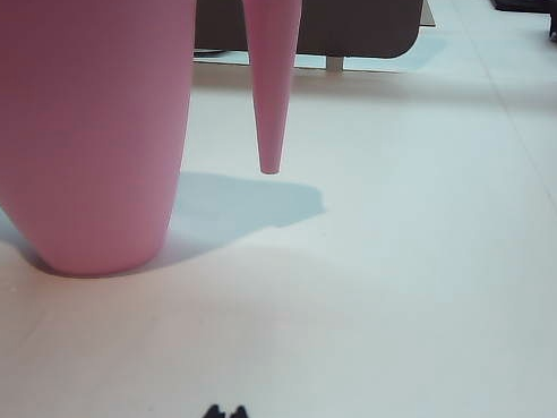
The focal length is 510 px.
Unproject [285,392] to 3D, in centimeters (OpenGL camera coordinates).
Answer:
(0.4, -9.4, -26.2)

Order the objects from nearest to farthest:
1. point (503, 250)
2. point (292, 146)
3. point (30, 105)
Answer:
1. point (30, 105)
2. point (503, 250)
3. point (292, 146)

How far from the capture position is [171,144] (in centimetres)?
29.6

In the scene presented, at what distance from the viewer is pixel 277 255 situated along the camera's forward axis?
1.178 ft

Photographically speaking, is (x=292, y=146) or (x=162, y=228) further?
(x=292, y=146)

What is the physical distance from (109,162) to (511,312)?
0.823 feet

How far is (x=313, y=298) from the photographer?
1.056 ft

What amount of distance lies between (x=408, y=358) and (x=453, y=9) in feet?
3.068

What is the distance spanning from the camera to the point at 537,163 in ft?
1.590

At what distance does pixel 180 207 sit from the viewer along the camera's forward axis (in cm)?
41.0

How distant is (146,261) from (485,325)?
220 millimetres

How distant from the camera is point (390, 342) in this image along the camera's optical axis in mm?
291

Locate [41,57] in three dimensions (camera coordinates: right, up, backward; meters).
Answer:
(-0.102, 0.065, -0.226)

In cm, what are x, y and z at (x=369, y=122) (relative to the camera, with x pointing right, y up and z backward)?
(9.8, 9.3, -56.0)

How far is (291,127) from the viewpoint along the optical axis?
549mm

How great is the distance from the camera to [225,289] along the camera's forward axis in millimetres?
328

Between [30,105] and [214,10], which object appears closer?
[30,105]

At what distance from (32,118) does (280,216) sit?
0.201 metres

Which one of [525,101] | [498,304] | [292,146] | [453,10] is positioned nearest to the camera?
[498,304]

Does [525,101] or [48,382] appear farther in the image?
[525,101]

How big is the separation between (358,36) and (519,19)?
47.3cm

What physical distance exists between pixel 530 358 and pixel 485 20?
84.1 cm

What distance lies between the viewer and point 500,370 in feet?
0.903
